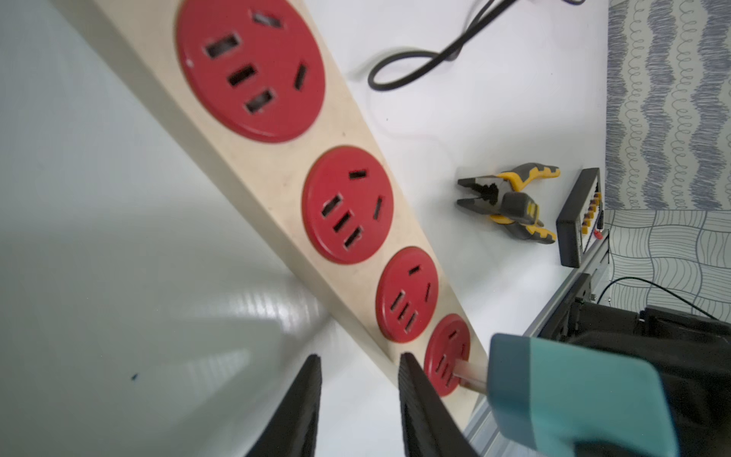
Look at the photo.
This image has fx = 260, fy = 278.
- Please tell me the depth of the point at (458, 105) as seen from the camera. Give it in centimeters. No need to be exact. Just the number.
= 17
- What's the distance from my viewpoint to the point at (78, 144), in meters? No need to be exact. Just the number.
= 0.07
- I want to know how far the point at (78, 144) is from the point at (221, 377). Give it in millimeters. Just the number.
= 77
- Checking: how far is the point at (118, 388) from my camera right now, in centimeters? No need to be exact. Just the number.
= 7
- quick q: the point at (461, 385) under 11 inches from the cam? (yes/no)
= yes
